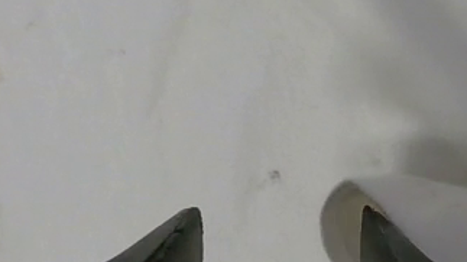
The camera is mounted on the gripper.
Say whether the arm needs to shift left or right to align with the white cloth at pixel <109, 19>.
Answer: left
If the end effector travels 0.05 m straight along where it's pointed, does it stop short of the white cloth at pixel <109, 19>?
Answer: yes
